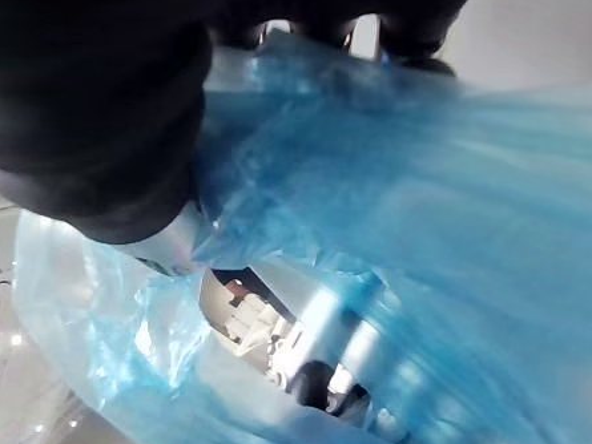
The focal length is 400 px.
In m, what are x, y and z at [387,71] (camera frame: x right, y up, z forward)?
(0.019, 0.032, 0.091)

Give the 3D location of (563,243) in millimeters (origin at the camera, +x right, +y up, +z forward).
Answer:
(53, -5, 90)

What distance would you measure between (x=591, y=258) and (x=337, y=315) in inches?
2.08

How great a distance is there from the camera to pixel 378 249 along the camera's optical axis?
0.310 ft

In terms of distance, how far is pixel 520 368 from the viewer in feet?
0.316

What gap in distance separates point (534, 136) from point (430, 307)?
0.141 ft

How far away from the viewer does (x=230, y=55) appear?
0.089 metres

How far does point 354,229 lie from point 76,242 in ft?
0.400

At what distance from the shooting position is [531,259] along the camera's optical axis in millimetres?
90

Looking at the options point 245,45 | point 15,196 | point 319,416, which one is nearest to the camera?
point 15,196

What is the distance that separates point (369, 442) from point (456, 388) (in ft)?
0.125

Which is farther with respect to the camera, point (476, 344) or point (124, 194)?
point (476, 344)

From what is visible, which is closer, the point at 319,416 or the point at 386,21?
the point at 386,21

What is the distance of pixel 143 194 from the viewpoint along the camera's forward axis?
0.067 metres

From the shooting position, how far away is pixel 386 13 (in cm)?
7.4

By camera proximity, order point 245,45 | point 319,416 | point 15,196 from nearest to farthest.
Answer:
point 15,196 < point 245,45 < point 319,416

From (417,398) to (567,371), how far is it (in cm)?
3.2

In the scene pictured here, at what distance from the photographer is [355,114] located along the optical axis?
0.092 meters

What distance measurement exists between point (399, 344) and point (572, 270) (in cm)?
3.9

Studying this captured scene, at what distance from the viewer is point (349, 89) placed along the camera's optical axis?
91 millimetres

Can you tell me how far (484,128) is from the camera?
0.092 meters

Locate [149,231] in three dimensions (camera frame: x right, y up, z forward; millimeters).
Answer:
(-31, -2, 82)

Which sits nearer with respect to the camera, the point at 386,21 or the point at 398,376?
the point at 386,21
